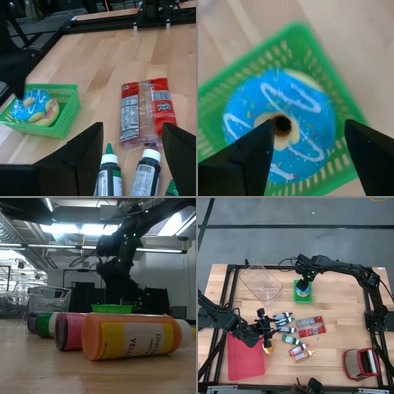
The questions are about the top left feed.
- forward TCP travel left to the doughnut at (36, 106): 0.23 metres
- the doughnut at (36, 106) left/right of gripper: left
